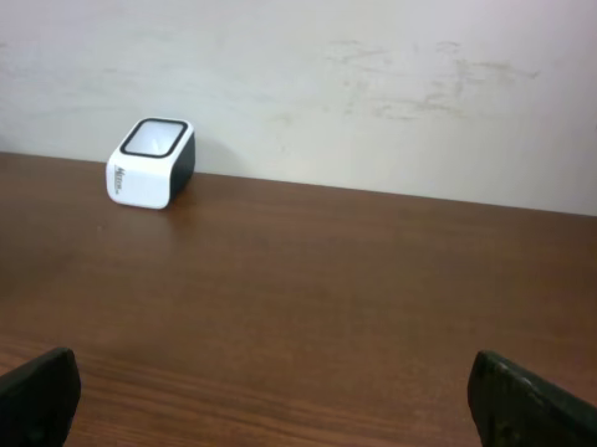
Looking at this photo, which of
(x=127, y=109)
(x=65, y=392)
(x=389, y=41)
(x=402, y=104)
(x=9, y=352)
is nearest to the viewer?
(x=65, y=392)

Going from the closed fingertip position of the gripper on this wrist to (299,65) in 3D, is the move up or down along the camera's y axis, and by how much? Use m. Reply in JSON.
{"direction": "up", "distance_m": 0.254}

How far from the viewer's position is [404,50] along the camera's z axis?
537 millimetres

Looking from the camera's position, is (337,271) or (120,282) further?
(337,271)

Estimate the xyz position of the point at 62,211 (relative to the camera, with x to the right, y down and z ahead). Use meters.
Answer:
(-0.305, -0.015, 0.502)

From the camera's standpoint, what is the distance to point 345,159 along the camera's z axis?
0.614m

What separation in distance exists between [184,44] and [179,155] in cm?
16.8

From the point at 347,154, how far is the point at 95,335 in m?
0.424

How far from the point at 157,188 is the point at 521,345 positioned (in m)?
0.431

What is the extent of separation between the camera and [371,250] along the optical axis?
0.482 m

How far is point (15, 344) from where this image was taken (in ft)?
1.010

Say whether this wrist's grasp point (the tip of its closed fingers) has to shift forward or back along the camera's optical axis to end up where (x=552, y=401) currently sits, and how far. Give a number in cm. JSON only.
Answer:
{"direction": "back", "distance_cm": 2.4}

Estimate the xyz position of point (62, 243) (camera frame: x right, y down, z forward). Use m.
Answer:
(-0.266, 0.023, 0.437)

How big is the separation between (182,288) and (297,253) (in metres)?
0.137

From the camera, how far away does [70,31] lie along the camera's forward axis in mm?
565

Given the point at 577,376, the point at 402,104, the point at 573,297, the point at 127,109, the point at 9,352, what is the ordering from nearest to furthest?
the point at 9,352, the point at 577,376, the point at 573,297, the point at 402,104, the point at 127,109

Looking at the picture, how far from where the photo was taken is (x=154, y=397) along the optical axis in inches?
11.02

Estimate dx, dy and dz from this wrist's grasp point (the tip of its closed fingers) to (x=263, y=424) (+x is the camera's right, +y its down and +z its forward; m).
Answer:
(-0.018, 0.102, 0.177)

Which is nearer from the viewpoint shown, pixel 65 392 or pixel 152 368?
pixel 65 392

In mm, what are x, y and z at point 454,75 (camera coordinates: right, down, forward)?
(206, -197, 546)

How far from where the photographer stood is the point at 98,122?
0.626 meters

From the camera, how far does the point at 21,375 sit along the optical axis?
7.3cm

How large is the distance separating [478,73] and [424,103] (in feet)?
0.242

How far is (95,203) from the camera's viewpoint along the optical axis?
52.9 centimetres

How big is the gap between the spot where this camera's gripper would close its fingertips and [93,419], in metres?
0.232

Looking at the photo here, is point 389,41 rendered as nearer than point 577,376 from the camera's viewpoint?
No

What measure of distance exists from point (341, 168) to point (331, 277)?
0.242 metres
